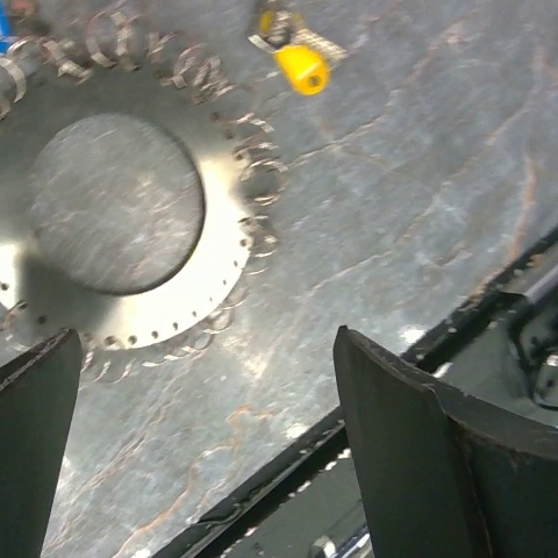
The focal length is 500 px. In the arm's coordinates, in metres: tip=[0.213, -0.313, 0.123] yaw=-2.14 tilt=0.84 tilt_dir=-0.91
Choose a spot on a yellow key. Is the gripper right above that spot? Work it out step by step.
Yellow key: at (302, 64)
Where the gripper would land: (133, 297)
Error right in the image ≈ 0.091 m
Error up in the image ≈ 0.120 m
Image right, in the arm's axes = (cos(yaw), sin(yaw)) = (cos(-2.14), sin(-2.14)) = (-0.539, -0.842)
Image up, in the arm's axes = (-sin(yaw), cos(yaw)) = (0.842, -0.539)
Move = error right × image right + error up × image up = 0.091 × (-0.539, -0.842) + 0.120 × (0.842, -0.539) = (0.052, -0.141) m
New position = tip + move = (0.213, -0.313) + (0.052, -0.141) = (0.265, -0.454) m
Distance to move = √(0.052² + (-0.141)²) = 0.150 m
Lined up (within 0.02 m)? 0.150 ≥ 0.02, so no
